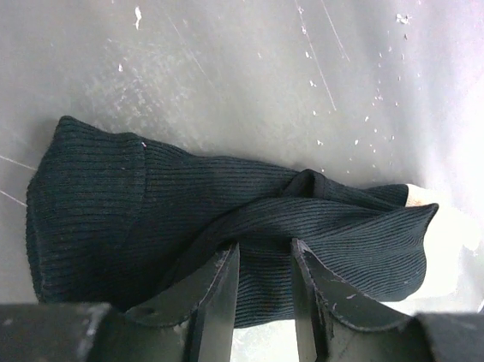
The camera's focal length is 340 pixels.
Tell me the distance from the viewpoint to the black fabric @ <129, 211>.
Answer:
Roughly 4.4 in.
Which way, and how far, should the hand shift sideways to be centered on the black fabric @ <129, 211>?
Answer:
Should be 1.8 in left.
